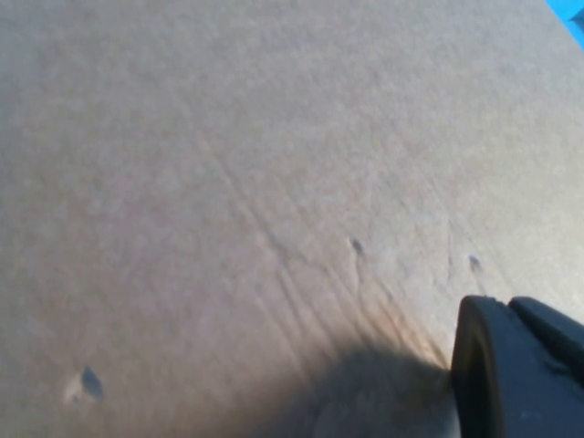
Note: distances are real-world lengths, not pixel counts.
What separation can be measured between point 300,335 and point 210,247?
0.025 meters

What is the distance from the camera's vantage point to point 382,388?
0.116 m

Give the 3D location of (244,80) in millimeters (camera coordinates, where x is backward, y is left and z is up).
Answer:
(-139, 11, 37)

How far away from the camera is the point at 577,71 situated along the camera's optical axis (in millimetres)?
249

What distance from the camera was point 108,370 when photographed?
3.58 inches

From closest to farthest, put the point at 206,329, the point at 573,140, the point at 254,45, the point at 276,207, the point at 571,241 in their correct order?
the point at 206,329 < the point at 276,207 < the point at 254,45 < the point at 571,241 < the point at 573,140

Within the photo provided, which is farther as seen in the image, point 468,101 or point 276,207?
point 468,101

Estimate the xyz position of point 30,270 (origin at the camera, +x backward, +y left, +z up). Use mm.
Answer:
(-92, 42, -7)

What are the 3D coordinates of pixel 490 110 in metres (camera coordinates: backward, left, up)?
(-0.194, -0.071, 0.040)

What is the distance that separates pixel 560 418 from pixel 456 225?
8.6 centimetres

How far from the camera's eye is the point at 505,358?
0.296 feet

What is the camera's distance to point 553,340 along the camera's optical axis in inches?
3.79

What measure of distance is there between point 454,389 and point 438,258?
1.46 inches

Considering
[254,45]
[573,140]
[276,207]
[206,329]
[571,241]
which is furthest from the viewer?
[573,140]

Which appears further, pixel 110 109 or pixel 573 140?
pixel 573 140

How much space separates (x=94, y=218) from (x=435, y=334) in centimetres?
8.1

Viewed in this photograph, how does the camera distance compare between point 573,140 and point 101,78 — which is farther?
point 573,140

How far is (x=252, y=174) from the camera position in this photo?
0.126 m

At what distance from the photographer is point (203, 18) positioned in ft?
0.469

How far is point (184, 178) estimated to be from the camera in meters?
0.116

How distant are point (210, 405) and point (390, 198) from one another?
7.5 centimetres

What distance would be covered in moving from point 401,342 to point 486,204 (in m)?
0.063

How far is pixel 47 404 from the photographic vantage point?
84mm
